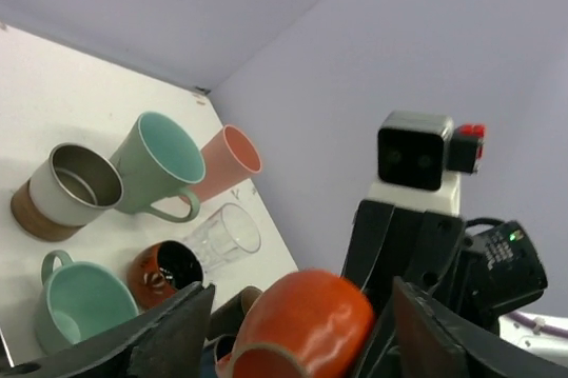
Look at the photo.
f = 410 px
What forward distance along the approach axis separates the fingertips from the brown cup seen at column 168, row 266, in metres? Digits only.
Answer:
0.224
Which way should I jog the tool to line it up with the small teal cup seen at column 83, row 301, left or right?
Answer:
left
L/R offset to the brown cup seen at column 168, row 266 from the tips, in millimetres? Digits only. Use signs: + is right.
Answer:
-177
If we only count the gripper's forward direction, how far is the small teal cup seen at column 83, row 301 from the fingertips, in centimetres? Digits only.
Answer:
14.2
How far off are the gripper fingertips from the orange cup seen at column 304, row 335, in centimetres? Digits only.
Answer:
2.0
